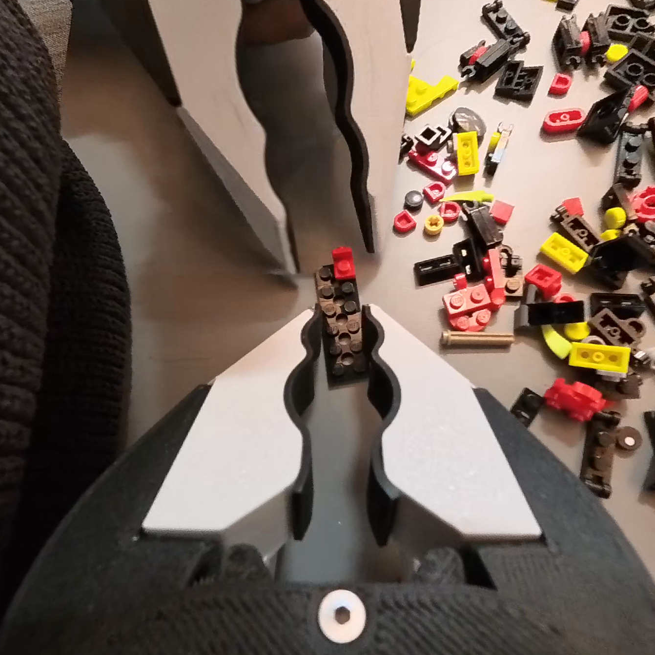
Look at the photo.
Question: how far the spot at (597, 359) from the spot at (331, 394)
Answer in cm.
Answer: about 9.2 cm

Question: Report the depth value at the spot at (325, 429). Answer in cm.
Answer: about 14.5 cm

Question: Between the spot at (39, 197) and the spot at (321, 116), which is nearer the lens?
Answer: the spot at (39, 197)

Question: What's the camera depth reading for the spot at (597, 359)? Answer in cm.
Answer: about 12.6 cm

